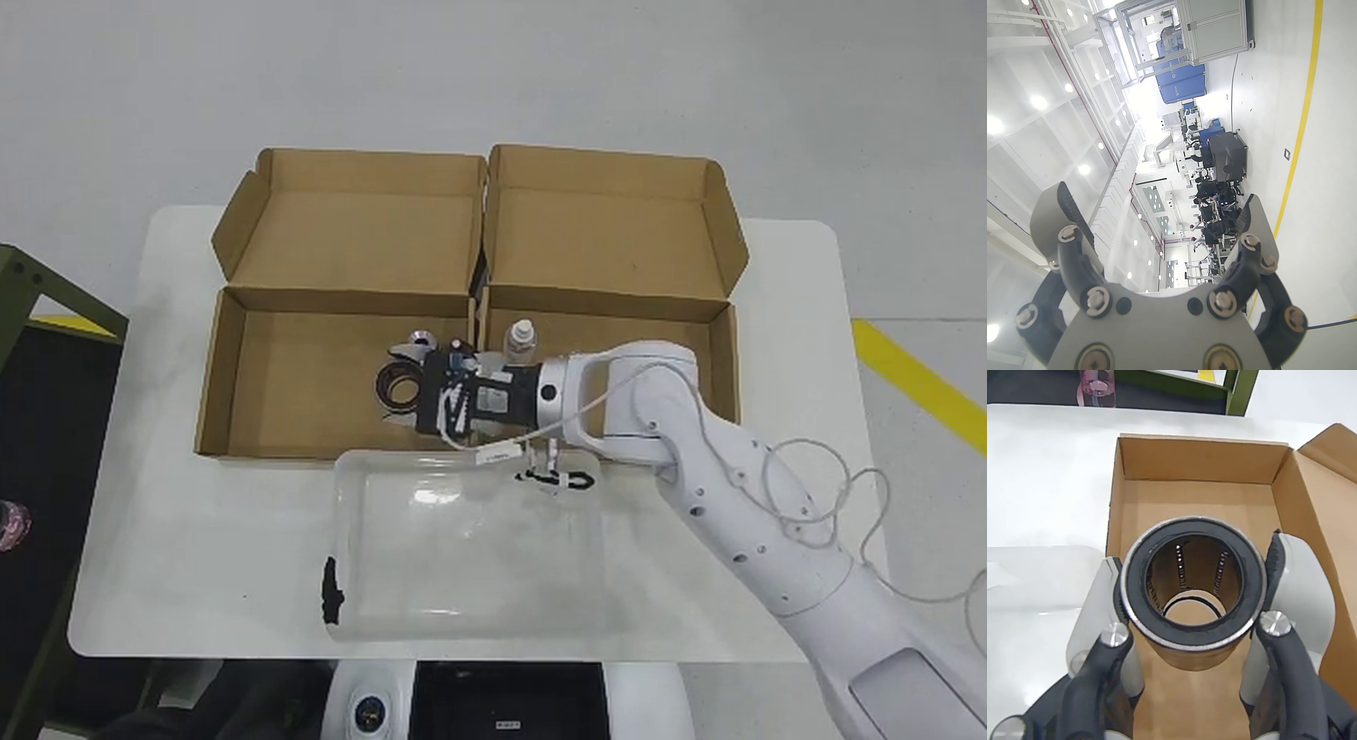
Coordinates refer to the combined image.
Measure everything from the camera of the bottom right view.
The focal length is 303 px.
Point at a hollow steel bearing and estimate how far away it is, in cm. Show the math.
Pixel: (1193, 635)
Endpoints: (1141, 535), (1243, 637)
Apparent size = sqrt((1243 - 1141)^2 + (637 - 535)^2) = 144 px
True size: about 5.2 cm
Depth = focal length * true size / apparent size = 303 * 5.2 / 144 = 10.9 cm
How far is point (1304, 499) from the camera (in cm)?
34.3
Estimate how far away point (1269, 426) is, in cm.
50.0
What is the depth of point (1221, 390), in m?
0.809
